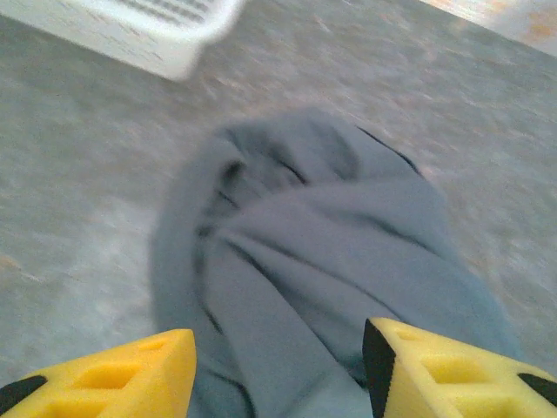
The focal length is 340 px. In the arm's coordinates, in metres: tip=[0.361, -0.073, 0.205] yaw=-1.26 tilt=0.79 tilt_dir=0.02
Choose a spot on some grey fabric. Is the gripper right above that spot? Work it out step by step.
Grey fabric: pixel (300, 231)
Spot straight below the gripper: (216, 323)
Offset right in the image ≈ 0.053 m
Offset up in the image ≈ 0.065 m
Image right, in the arm's axes = (cos(yaw), sin(yaw)) = (cos(-1.26), sin(-1.26)) = (0.306, -0.952)
Image up, in the arm's axes = (-sin(yaw), cos(yaw)) = (0.952, 0.306)
Move = offset right · image right + offset up · image up = 0.053 · (0.306, -0.952) + 0.065 · (0.952, 0.306) = (0.078, -0.031) m
New position = tip + move = (0.361, -0.073) + (0.078, -0.031) = (0.439, -0.104) m
Distance to move = √(0.078² + (-0.031)²) = 0.084 m
Lined up (within 0.02 m)? 0.084 ≥ 0.02, so no
